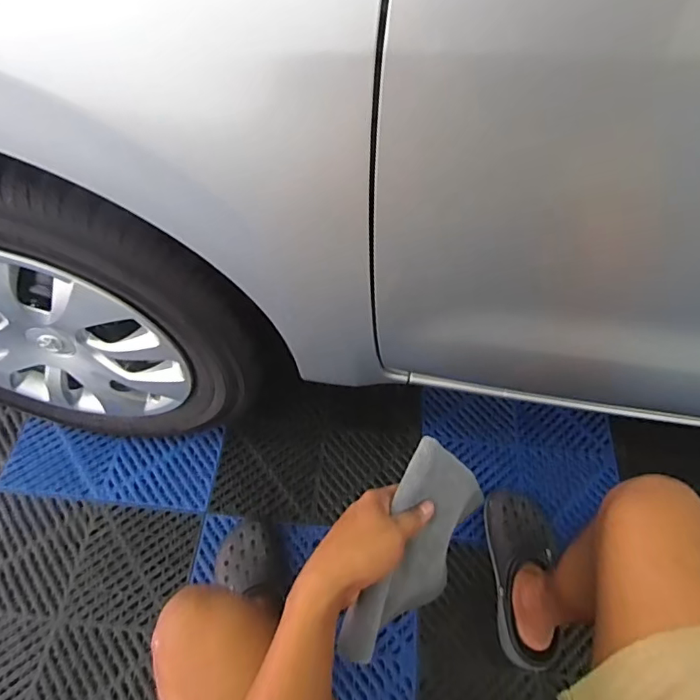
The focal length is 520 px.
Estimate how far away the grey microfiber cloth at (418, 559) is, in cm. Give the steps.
Endpoints: (452, 454), (360, 665)
Physical span ~ 22.9 cm
Span in the image = sqrt((452 - 360)**2 + (665 - 454)**2) = 230 px
Distance from the camera = focal length * physical span / span in the image = 520 * 22.9 / 230 = 51.8 cm
